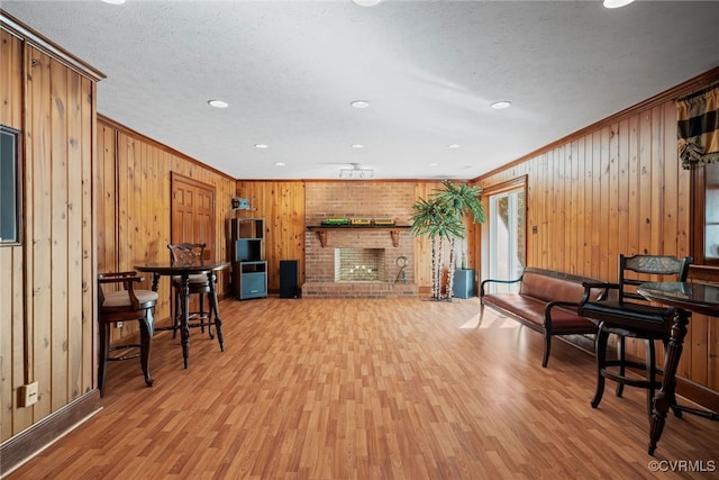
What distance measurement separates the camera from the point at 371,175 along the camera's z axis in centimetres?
681

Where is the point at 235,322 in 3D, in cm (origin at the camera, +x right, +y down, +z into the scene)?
(-172, 114, 501)

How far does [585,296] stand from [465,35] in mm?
2072

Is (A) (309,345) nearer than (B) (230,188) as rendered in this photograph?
Yes

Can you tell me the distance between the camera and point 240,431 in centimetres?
220

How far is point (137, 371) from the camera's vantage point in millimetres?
3211

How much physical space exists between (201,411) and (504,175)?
530 centimetres

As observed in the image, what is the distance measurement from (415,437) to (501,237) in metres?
5.12

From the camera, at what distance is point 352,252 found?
24.4 ft

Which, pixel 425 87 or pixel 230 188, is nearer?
pixel 425 87

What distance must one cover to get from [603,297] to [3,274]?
165 inches

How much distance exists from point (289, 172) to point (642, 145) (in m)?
4.98

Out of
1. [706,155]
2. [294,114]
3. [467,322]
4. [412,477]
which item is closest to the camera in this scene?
[412,477]

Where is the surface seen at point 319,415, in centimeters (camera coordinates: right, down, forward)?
(-26, 115, 238)

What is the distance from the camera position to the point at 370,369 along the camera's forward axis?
320 cm

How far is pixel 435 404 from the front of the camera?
2.54m

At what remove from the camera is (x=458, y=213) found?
625 cm

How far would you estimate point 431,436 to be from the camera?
2131 mm

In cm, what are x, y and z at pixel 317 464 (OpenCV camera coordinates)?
(-22, 116, 187)

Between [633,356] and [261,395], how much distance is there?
325 centimetres

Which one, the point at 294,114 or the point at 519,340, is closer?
the point at 294,114

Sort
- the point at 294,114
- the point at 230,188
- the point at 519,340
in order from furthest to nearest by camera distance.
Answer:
the point at 230,188, the point at 519,340, the point at 294,114

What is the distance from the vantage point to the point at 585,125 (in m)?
3.66
